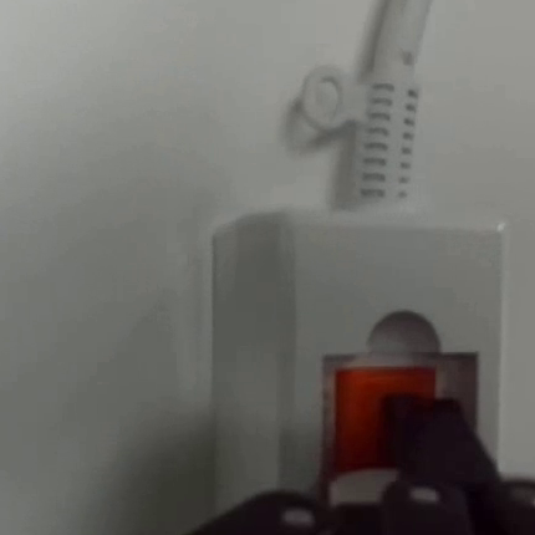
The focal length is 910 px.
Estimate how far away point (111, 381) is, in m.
0.191
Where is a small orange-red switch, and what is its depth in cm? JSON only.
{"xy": [363, 385], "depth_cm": 17.0}
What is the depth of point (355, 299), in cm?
17.0
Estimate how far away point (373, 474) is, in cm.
16.6
